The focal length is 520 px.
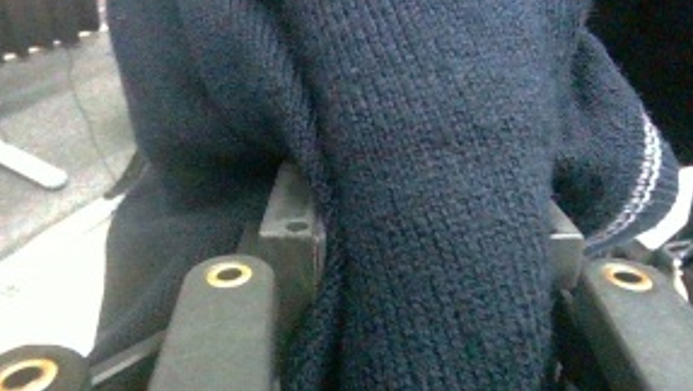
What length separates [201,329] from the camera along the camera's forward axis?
2.54 inches

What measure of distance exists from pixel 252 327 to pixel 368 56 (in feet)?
0.14

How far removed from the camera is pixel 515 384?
0.236 feet

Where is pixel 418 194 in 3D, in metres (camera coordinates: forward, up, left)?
(0.075, 0.000, -0.010)

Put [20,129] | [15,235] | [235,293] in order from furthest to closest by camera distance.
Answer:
[20,129] → [15,235] → [235,293]

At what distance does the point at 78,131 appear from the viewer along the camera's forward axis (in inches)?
76.15

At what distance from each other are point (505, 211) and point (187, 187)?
0.224 feet

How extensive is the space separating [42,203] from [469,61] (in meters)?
1.78

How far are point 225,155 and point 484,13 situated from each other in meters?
0.06

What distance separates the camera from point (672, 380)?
57mm

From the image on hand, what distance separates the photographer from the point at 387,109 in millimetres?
77

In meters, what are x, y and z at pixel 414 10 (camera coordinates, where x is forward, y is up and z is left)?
(0.078, 0.028, -0.010)

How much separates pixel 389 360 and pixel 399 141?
0.103 ft

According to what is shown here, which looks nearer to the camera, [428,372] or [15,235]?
[428,372]

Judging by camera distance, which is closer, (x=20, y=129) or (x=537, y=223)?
(x=537, y=223)

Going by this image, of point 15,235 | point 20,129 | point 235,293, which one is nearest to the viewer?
point 235,293

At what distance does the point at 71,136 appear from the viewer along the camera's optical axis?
1.91 m

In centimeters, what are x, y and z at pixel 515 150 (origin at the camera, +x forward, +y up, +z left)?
(7.7, 0.7, -2.5)

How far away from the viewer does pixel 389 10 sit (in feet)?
0.26

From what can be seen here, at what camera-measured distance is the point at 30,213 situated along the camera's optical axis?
154.2cm

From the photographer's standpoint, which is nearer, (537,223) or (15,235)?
(537,223)

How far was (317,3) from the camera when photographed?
0.08 m
